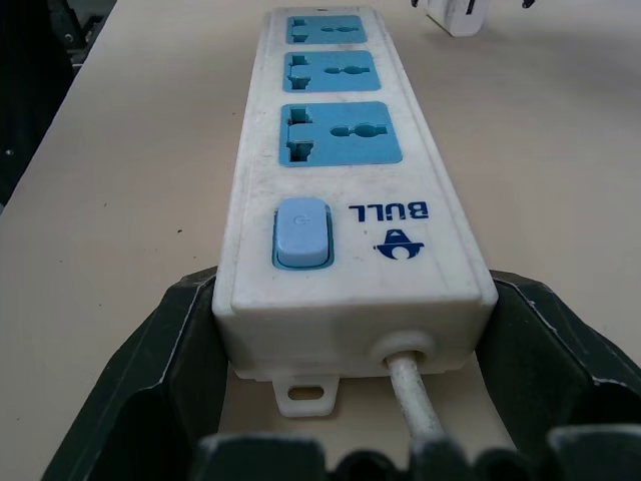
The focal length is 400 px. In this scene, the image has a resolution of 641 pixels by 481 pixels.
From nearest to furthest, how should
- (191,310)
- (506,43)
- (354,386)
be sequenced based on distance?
(191,310)
(354,386)
(506,43)

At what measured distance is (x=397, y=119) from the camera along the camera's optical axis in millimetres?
111

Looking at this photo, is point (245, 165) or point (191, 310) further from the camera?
point (245, 165)

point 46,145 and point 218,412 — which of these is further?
point 46,145

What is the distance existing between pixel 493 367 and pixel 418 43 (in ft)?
0.699

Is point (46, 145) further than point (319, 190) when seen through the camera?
Yes

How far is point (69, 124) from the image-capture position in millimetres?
171

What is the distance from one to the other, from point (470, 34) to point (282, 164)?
0.686 ft

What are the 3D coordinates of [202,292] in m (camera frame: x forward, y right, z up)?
(0.077, -0.022, -0.010)

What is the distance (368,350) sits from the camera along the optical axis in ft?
0.262

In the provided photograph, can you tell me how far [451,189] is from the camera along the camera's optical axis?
90 millimetres

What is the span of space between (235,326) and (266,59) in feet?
0.349

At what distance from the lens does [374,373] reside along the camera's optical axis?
0.283 ft

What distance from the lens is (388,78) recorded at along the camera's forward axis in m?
0.128

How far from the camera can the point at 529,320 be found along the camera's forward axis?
6.9 cm

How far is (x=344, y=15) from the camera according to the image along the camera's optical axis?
0.171 m

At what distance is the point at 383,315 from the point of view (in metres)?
0.072

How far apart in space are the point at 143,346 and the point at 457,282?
55 millimetres

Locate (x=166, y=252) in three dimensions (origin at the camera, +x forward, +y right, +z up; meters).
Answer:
(0.123, -0.046, -0.004)

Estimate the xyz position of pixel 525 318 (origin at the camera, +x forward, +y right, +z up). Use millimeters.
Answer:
(70, 37, -14)

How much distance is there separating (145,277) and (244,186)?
1.83 inches

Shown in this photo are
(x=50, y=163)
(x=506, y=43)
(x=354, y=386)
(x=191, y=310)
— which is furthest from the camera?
(x=506, y=43)

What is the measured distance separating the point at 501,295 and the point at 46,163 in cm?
16.4
